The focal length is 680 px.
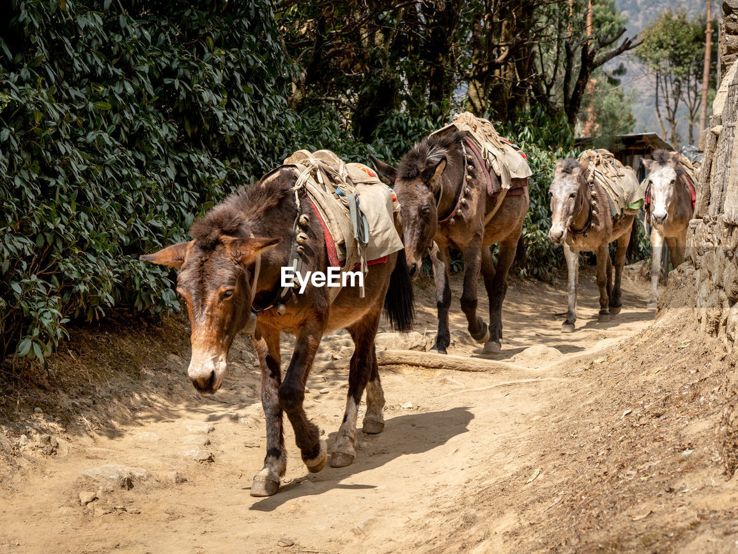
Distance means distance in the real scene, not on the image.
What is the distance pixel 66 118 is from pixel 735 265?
4.66m

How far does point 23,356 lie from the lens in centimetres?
478

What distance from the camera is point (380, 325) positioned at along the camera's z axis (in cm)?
895

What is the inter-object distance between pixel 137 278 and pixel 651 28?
38.6m

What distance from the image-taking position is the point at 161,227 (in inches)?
240

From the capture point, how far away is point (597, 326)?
9.99 metres

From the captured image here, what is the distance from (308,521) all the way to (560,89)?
24625mm

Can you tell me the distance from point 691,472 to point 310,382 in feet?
15.2

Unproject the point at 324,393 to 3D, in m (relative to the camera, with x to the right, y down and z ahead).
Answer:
(-0.43, 1.11, 6.52)

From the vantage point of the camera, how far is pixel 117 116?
5.72 m

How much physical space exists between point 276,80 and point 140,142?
252 cm

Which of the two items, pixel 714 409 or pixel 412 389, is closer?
pixel 714 409

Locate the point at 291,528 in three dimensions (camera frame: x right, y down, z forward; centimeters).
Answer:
(-43, 139, 375)

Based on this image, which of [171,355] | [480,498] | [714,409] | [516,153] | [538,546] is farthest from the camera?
[516,153]

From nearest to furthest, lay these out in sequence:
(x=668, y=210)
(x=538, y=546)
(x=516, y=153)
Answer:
(x=538, y=546), (x=516, y=153), (x=668, y=210)

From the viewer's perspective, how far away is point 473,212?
7.39 meters

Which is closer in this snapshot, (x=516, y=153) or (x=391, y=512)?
(x=391, y=512)

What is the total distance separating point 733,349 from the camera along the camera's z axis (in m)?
3.30

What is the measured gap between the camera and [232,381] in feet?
21.8

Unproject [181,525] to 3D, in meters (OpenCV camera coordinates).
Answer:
(-1.06, 1.40, 3.85)

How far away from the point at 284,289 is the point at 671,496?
2423 millimetres

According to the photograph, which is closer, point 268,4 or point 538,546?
point 538,546

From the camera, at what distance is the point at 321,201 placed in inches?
178
